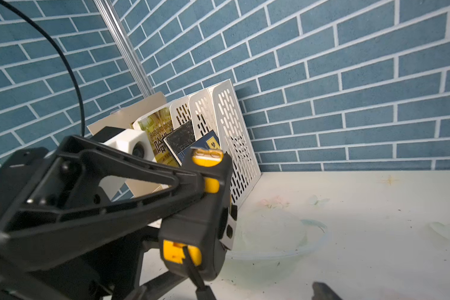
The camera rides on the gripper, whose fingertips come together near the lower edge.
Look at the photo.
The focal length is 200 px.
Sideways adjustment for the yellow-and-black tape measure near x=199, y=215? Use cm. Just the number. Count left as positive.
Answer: 1.5
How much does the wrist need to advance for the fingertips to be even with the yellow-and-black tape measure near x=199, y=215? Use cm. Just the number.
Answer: 3.0
